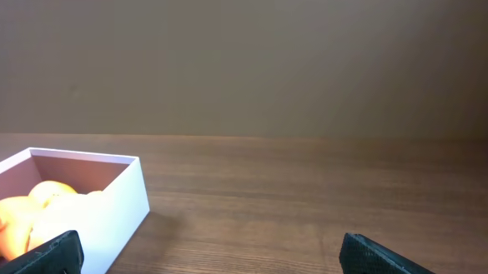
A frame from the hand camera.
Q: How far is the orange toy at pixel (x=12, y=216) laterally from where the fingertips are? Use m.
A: 0.218 to the left
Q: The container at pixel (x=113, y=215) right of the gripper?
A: No.
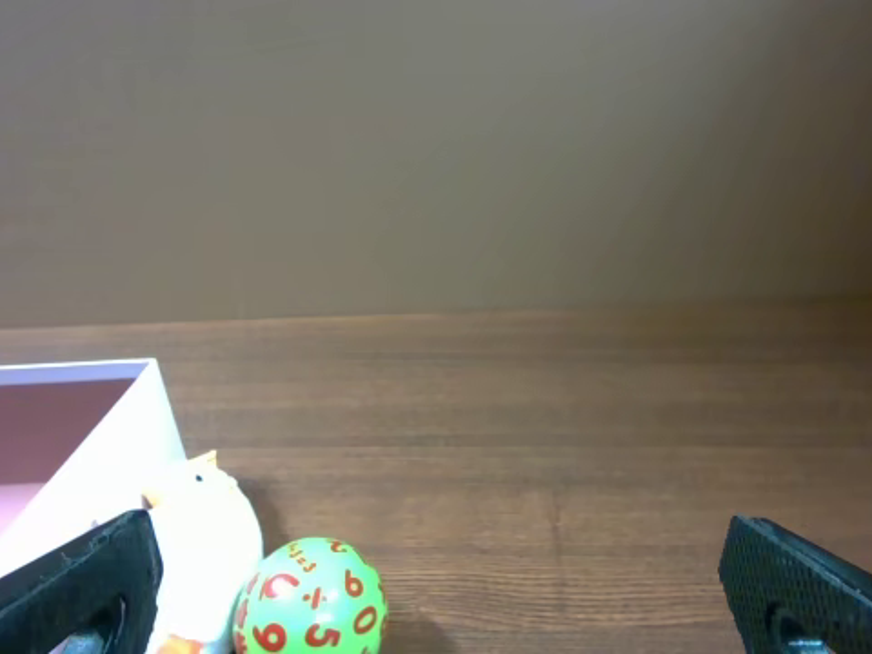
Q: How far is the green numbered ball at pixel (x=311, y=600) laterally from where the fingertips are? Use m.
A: 0.059 to the left
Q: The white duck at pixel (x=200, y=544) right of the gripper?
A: No.
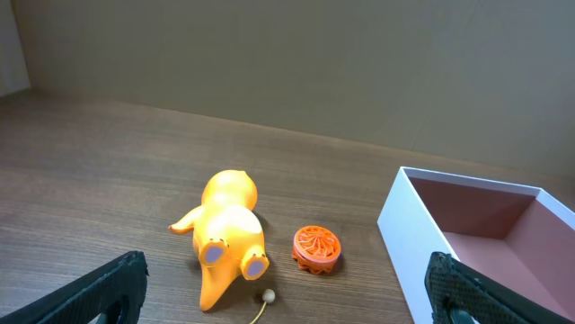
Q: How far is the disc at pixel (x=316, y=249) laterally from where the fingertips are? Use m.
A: 0.031 to the right
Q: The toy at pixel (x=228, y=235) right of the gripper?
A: No.
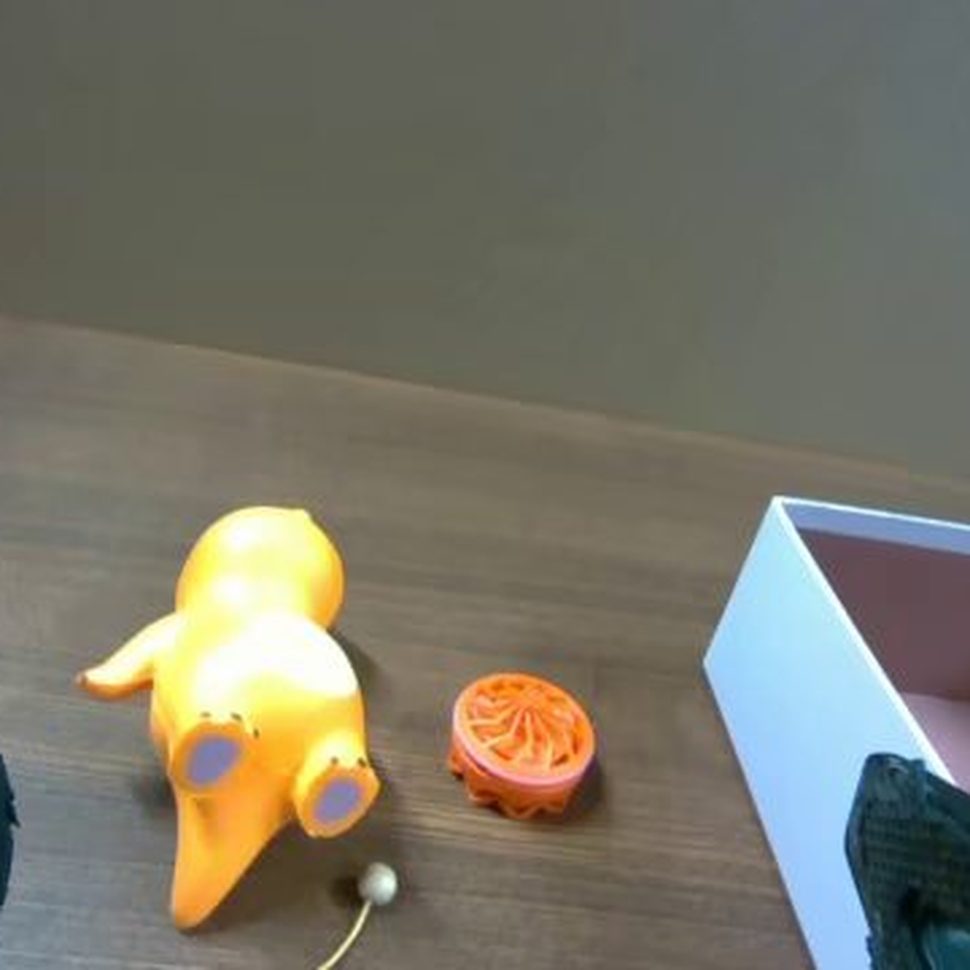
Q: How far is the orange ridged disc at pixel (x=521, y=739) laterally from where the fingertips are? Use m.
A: 0.031 to the right
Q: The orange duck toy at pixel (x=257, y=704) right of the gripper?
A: No.
